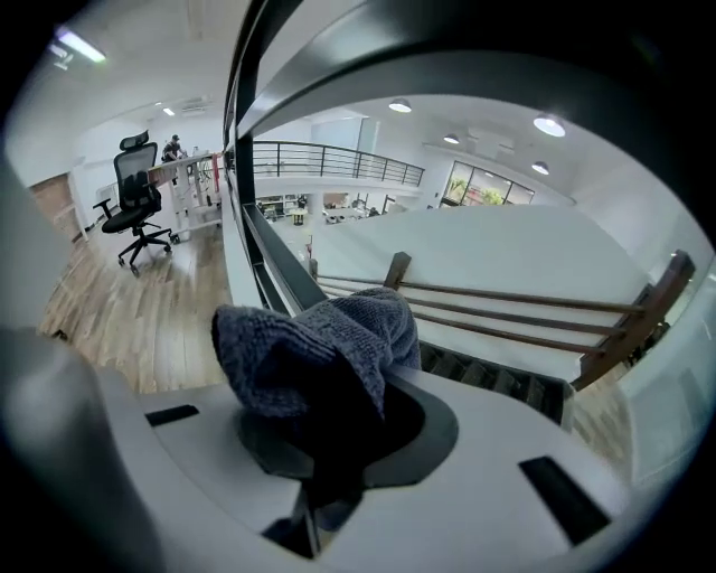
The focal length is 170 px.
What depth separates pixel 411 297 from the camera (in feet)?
5.39

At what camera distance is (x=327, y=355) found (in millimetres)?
73

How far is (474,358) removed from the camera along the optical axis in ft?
3.94

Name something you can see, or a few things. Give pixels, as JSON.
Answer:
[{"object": "cloth", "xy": [318, 344]}]

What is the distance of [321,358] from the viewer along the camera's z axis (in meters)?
0.07

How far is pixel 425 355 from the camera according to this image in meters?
1.46

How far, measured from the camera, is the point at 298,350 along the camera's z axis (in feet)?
0.22

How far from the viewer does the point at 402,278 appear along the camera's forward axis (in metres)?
1.72
